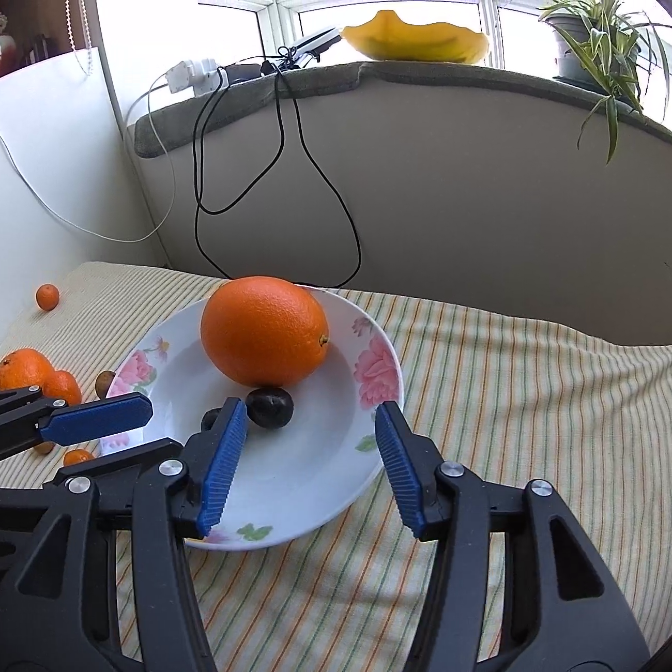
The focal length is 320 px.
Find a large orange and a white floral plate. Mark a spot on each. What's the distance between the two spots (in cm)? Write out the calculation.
Large orange: at (264, 330), depth ≈ 15.7 cm
White floral plate: at (299, 474), depth ≈ 14.5 cm
Difference in the image plane ≈ 7.3 cm
Depth difference = 15.7 - 14.5 = 1.2 cm
Total distance = sqrt(difference in the image plane^2 + depth difference^2) = sqrt(7.3^2 + 1.2^2) = 7.4 cm
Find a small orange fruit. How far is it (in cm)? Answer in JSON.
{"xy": [46, 295], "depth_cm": 33.4}
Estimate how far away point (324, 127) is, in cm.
33.4
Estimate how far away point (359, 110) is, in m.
0.30
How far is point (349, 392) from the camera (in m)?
0.17
